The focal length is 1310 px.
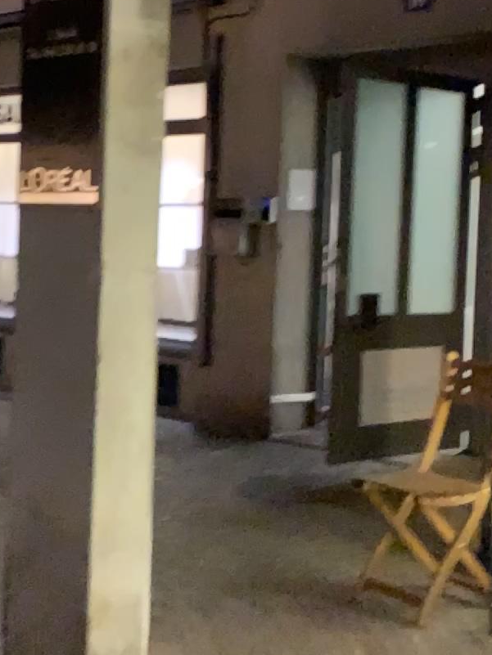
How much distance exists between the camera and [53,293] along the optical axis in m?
3.22

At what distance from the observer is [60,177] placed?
317cm

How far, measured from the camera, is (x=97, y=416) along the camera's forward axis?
3.24 metres

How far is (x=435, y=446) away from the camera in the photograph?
16.2 feet

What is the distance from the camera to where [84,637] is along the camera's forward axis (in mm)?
3299

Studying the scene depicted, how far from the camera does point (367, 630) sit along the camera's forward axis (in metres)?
4.43
